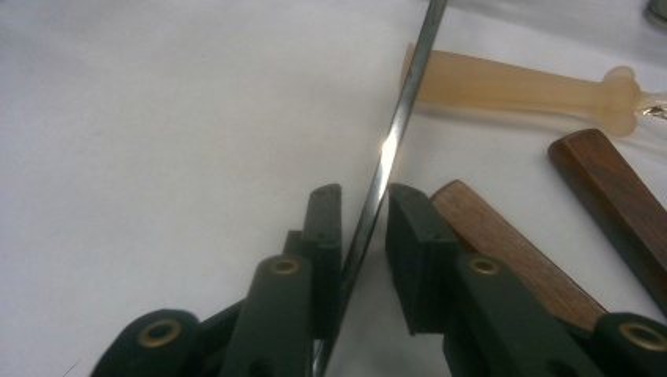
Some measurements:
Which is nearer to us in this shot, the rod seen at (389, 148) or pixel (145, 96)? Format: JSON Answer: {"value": "rod seen at (389, 148)"}
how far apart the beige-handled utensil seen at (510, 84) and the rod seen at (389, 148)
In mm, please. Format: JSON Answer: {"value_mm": 55}
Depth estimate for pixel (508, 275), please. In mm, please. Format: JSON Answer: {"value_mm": 64}
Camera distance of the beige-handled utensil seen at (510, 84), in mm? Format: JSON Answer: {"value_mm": 119}
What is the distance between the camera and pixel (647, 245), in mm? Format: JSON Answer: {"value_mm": 96}
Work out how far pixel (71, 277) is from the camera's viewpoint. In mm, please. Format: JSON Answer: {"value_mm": 114}
